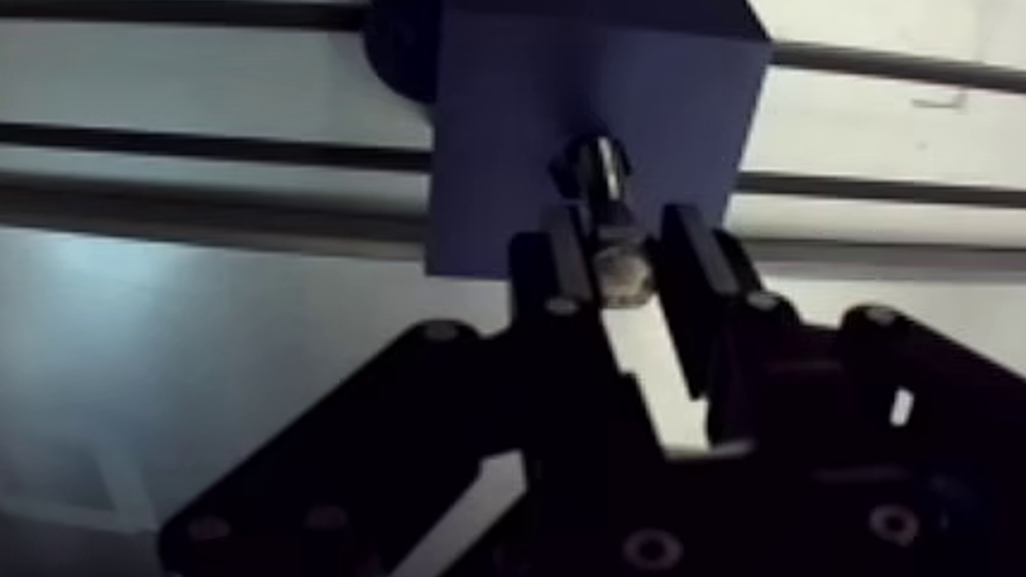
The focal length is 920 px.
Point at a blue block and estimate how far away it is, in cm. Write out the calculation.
Position in the image: (515, 101)
Edge pixels: (425, 108), (759, 22)
Size in the image = √((759 − 425)² + (108 − 22)²) = 345 px
Actual size ≈ 8.0 cm
Depth = focal length × actual size / size in the image = 920 × 8.0 / 345 = 21.3 cm
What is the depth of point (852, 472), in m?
0.089
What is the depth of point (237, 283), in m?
0.318
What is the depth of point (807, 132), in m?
0.292
